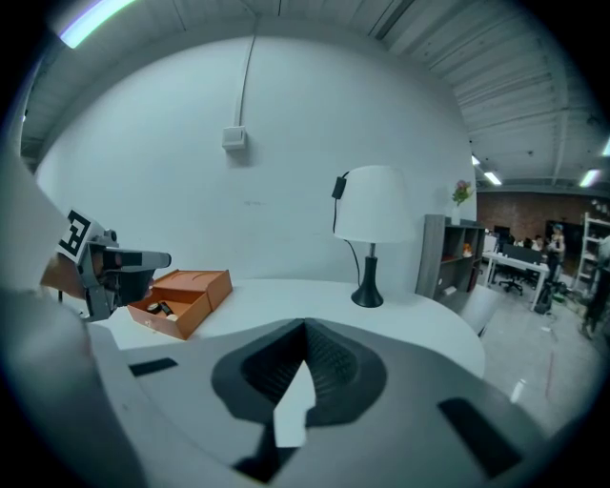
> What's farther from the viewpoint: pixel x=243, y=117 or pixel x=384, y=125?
pixel x=384, y=125
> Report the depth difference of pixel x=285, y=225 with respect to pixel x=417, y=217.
-12.3 centimetres
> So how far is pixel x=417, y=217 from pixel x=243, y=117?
101.2 centimetres
